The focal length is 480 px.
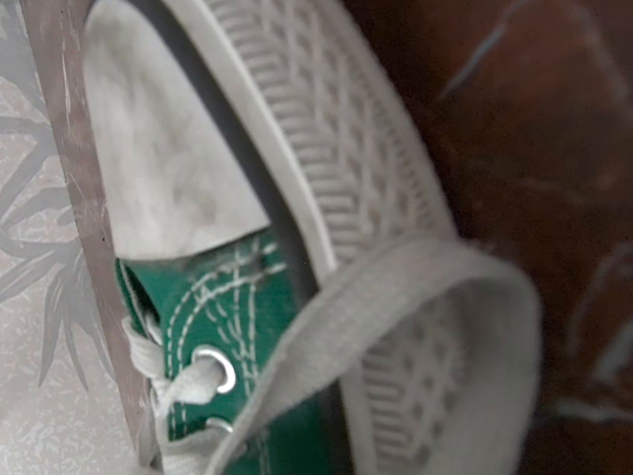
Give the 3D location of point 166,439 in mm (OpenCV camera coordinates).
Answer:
(-34, 43, 100)

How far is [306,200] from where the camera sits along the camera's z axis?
0.072 meters

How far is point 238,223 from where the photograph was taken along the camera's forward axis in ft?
0.242

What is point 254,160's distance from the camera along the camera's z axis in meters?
0.073

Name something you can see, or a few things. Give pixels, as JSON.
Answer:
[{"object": "lace", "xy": [477, 339]}]

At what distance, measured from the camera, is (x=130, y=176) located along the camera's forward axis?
0.294 feet

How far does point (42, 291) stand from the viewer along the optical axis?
62.8cm

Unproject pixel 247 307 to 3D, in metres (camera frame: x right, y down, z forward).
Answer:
(-0.011, 0.011, 0.076)

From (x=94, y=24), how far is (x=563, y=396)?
97mm

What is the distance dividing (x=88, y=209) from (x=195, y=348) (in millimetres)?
443

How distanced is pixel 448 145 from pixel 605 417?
40mm

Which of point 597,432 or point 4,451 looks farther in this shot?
point 4,451

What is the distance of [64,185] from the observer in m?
0.648

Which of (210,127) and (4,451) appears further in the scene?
(4,451)

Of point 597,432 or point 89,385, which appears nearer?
point 597,432

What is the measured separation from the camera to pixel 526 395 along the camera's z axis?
74mm

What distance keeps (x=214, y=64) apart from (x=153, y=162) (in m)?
0.019

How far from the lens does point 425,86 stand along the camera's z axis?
0.276 ft
